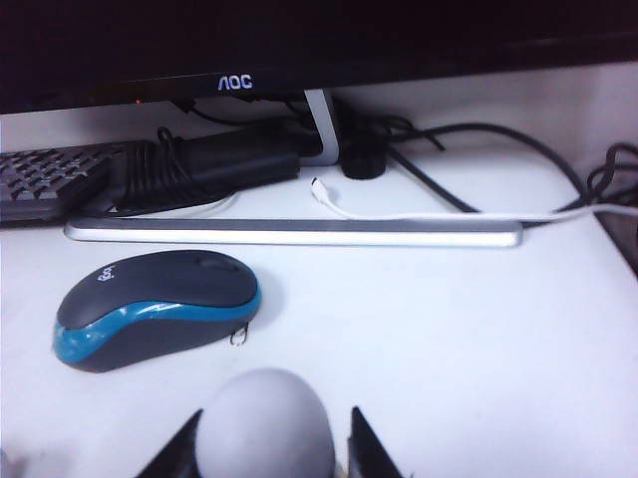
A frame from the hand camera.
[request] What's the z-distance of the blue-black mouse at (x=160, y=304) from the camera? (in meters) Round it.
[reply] 0.20 m
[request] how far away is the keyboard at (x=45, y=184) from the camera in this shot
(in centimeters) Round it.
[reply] 35 cm
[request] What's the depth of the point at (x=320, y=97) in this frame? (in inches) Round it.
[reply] 13 in
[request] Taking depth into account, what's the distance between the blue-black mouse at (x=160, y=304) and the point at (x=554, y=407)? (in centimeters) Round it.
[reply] 16 cm
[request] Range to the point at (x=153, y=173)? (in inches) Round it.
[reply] 14 in
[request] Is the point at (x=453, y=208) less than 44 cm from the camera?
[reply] yes
